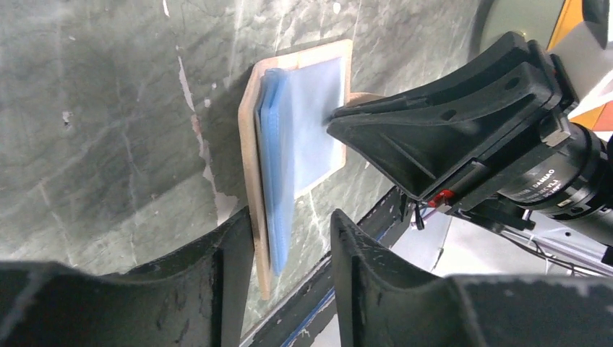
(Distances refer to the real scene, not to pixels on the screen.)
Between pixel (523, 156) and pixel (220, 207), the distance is 168 millimetres.
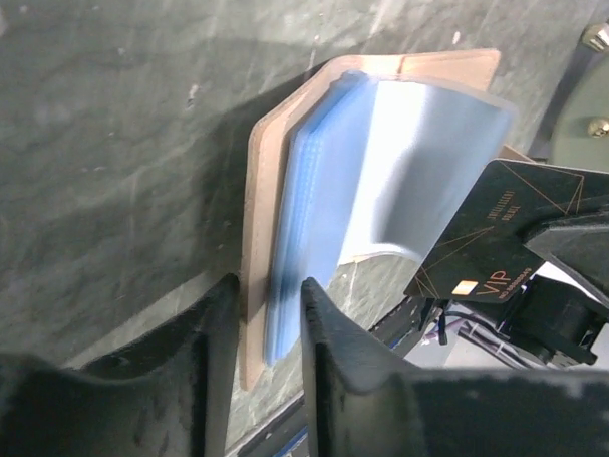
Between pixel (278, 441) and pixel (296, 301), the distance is 197 millimetres.
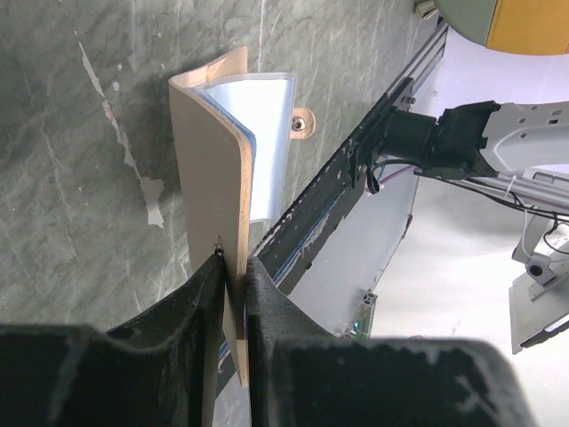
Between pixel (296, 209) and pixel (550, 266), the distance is 751 millimetres.
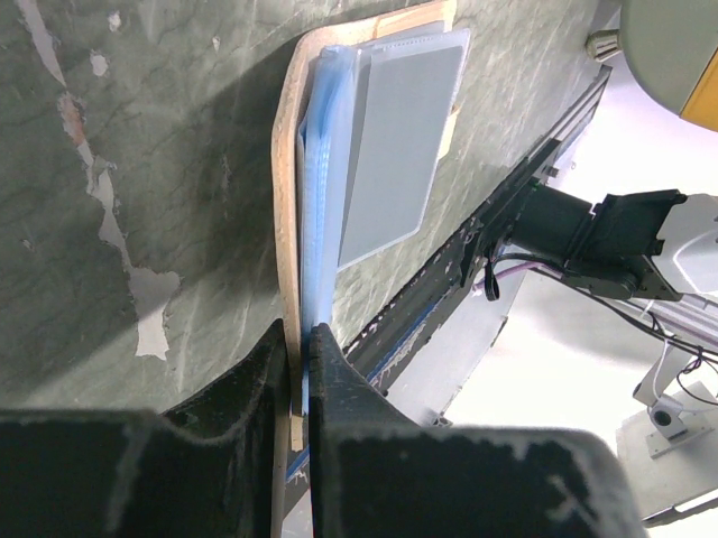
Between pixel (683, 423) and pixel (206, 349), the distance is 899 millimetres.
